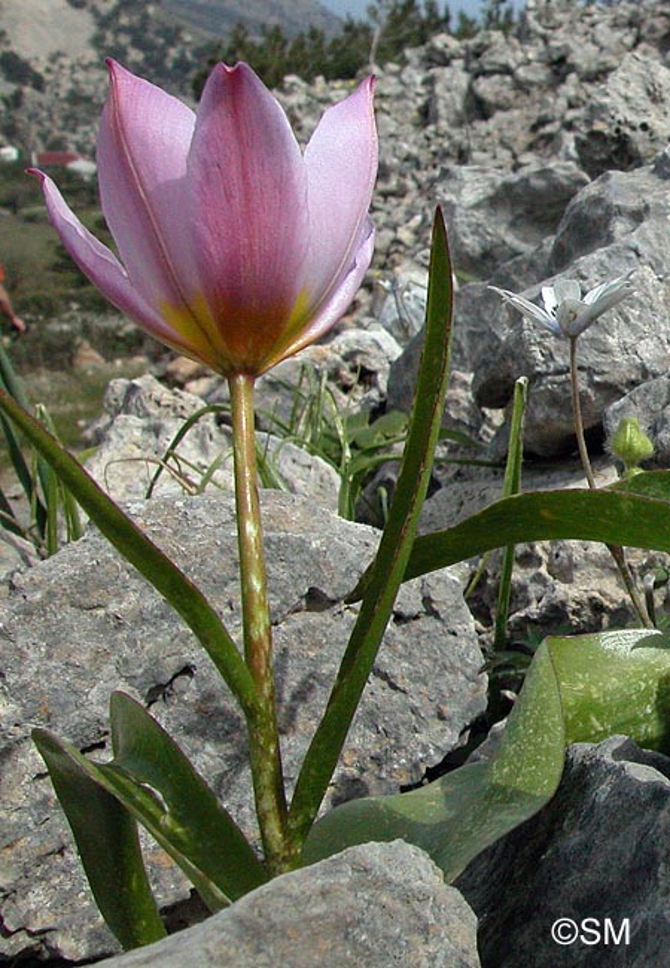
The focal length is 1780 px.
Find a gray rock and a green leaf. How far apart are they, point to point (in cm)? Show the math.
Gray rock: at (332, 921), depth ~ 27.8 cm
Green leaf: at (387, 544), depth ~ 32.0 cm
Offset across the image ~ 5.8 cm
Depth offset = 32.0 - 27.8 = 4.2 cm
Straight-line distance = sqrt(offset across the image**2 + depth offset**2) = sqrt(5.8**2 + 4.2**2) = 7.2 cm
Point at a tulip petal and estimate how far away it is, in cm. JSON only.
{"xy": [247, 210], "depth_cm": 30.5}
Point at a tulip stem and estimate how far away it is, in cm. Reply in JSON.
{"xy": [259, 633], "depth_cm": 32.1}
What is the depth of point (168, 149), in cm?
30.8
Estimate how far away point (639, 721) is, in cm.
36.1
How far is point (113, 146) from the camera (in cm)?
31.0
